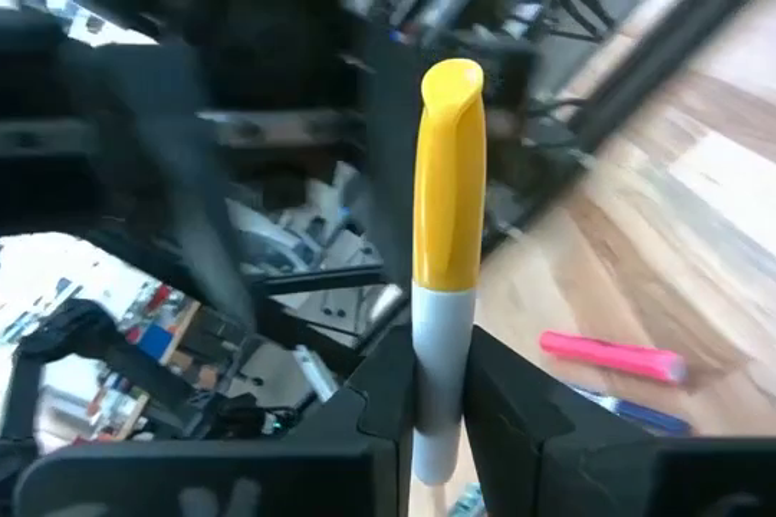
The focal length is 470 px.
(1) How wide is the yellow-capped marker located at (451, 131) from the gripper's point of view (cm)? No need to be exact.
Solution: Roughly 1 centimeter.
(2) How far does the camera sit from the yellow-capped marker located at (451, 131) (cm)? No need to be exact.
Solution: 7 centimeters or so.
